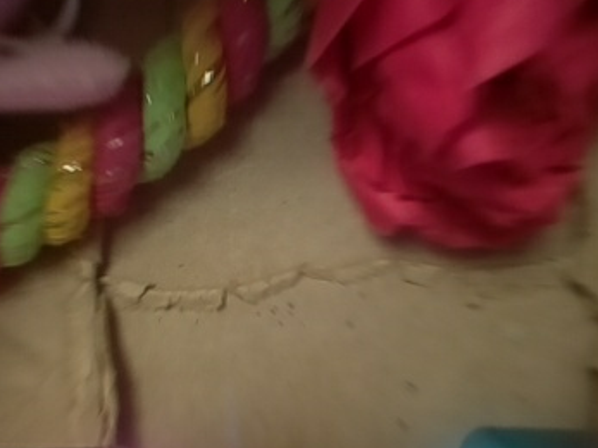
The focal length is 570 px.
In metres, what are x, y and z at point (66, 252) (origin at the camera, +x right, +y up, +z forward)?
(-0.050, -0.006, 0.120)

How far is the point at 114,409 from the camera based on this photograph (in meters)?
0.117

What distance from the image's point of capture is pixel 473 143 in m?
0.078

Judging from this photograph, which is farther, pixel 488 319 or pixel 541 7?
pixel 488 319

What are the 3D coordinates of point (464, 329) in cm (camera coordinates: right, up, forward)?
(3.5, -2.2, 11.9)

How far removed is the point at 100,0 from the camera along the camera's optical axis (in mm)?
117

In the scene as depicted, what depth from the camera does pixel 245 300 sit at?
0.397 ft

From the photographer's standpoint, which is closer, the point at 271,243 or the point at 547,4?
the point at 547,4

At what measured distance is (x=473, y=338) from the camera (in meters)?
0.119

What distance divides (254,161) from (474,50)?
0.202 feet

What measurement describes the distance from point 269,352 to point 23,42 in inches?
2.95

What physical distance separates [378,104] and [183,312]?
6.1cm

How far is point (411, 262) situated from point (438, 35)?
2.25 inches

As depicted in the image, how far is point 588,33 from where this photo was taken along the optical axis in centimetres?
9.1

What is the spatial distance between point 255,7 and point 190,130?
2.4cm

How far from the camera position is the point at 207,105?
105 millimetres

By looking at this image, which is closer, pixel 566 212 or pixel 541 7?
pixel 541 7

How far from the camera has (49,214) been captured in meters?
0.103

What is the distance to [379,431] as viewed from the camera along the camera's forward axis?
0.116m

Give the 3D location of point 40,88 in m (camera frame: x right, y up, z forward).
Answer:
(-0.042, 0.022, 0.093)
